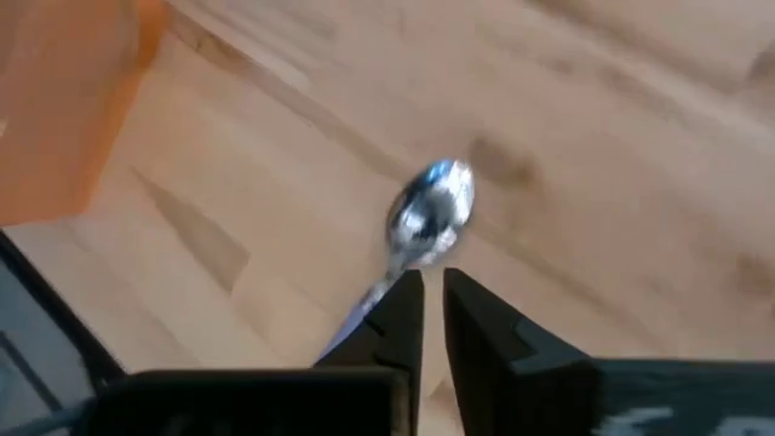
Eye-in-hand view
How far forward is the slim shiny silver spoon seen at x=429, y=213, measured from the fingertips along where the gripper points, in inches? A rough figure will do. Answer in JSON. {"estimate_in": 3}
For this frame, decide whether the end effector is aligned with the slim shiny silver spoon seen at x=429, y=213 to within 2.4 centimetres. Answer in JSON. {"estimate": true}
